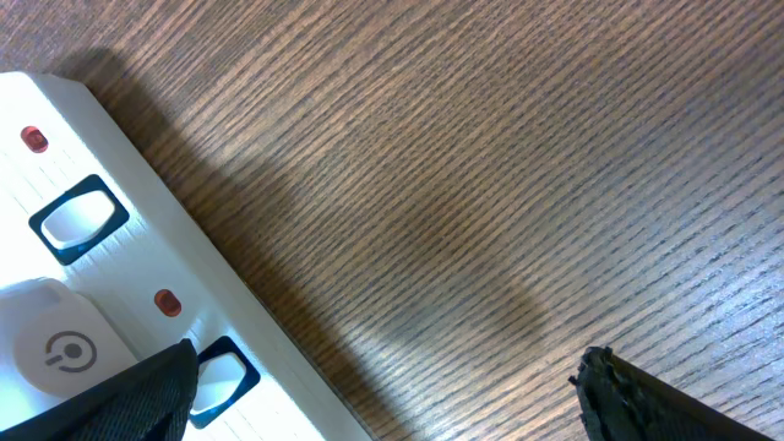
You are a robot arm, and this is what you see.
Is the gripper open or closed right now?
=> The gripper is open, with its two dark fingers wide apart.
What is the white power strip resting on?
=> It is resting on a brown surface with a wood-grain look.
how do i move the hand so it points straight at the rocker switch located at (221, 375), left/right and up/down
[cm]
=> left 4.3 centimetres; down 0.8 centimetres
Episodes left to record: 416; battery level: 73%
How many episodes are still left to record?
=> 416 episodes
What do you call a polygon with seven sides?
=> A heptagon
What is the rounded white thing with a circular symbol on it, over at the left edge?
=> It looks like a white plug or adapter sitting on the white unit.
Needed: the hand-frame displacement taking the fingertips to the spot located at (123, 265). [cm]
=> left 6.8 centimetres; up 1.9 centimetres; forward 1.5 centimetres
